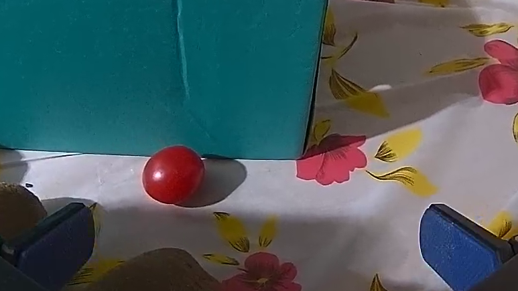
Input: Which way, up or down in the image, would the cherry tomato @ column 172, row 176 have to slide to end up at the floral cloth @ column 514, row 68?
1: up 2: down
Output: 1
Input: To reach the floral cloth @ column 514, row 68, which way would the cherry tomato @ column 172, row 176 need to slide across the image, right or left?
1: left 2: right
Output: 2
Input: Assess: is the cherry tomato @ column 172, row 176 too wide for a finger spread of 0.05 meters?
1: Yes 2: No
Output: 2
